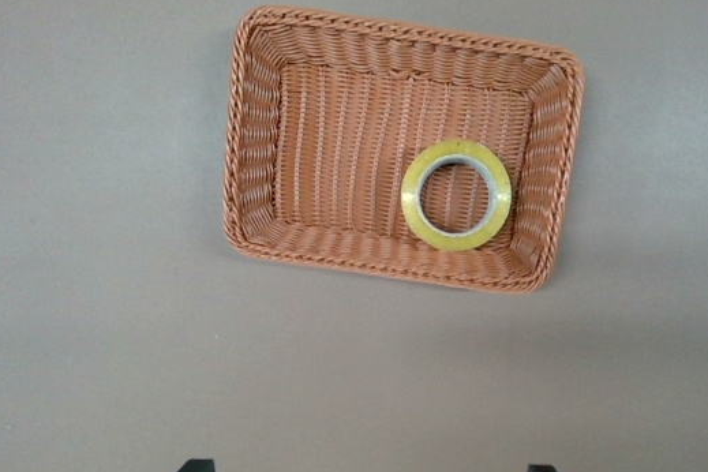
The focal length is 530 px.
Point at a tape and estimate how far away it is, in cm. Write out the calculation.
Position in the image: (465, 152)
Endpoints: (456, 139), (456, 250)
Apparent span = 250 − 139 = 111 px
Physical span ≈ 11.2 cm
Distance from the camera = focal length × physical span ÷ apparent span = 530 × 11.2 ÷ 111 = 53.5 cm
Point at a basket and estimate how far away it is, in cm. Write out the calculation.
Position in the image: (338, 96)
Endpoints: (227, 125), (569, 174)
Apparent span = √((569 − 227)² + (174 − 125)²) = 345 px
Physical span ≈ 34.6 cm
Distance from the camera = focal length × physical span ÷ apparent span = 530 × 34.6 ÷ 345 = 53.2 cm
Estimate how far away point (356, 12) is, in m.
0.563
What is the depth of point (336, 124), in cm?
58.3
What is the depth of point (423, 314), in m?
0.622
